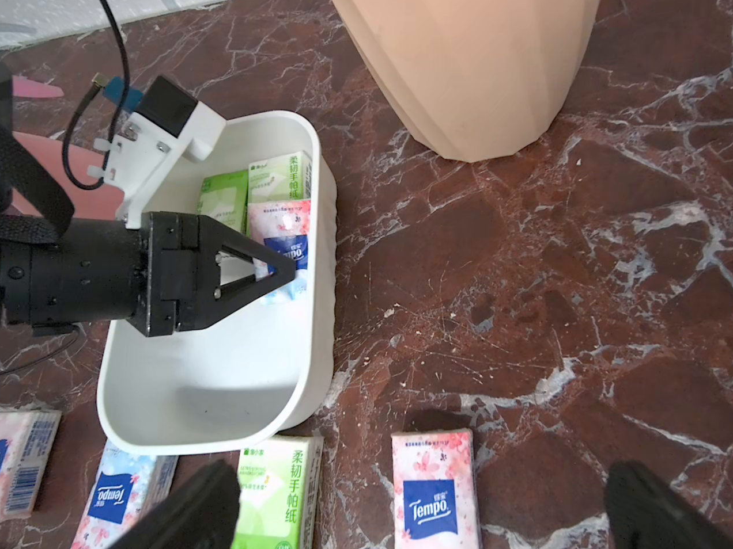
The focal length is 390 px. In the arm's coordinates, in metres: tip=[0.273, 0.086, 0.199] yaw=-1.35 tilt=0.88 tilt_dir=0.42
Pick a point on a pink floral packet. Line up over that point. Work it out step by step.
Pink floral packet: pixel (282, 233)
Spot straight below the gripper: (488, 443)
Gap right in the picture: about -0.147 m
Gap up in the picture: about 0.141 m
Picture right, in the arm's axes = (cos(yaw), sin(yaw)) = (cos(-1.35), sin(-1.35)) = (0.219, -0.976)
Picture up, in the arm's axes = (-sin(yaw), cos(yaw)) = (0.976, 0.219)
Move = gap right * picture right + gap up * picture up = -0.147 * (0.219, -0.976) + 0.141 * (0.976, 0.219) = (0.105, 0.174) m
New position = tip + move = (0.273, 0.086) + (0.105, 0.174) = (0.378, 0.260) m
Length of the move = sqrt(0.105^2 + 0.174^2) = 0.203 m
Lined up to begin with (within 0.02 m)? 0.203 >= 0.02, so no
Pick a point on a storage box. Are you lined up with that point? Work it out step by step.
Storage box: pixel (215, 401)
Spot straight below the gripper: (488, 443)
Gap right in the picture: about -0.219 m
Gap up in the picture: about 0.027 m
Picture right, in the arm's axes = (cos(yaw), sin(yaw)) = (cos(-1.35), sin(-1.35)) = (0.219, -0.976)
Picture up, in the arm's axes = (-sin(yaw), cos(yaw)) = (0.976, 0.219)
Move = gap right * picture right + gap up * picture up = -0.219 * (0.219, -0.976) + 0.027 * (0.976, 0.219) = (-0.022, 0.220) m
New position = tip + move = (0.273, 0.086) + (-0.022, 0.220) = (0.251, 0.306) m
Length of the move = sqrt((-0.022)^2 + 0.220^2) = 0.221 m
Lined up (within 0.02 m)? 0.221 >= 0.02, so no
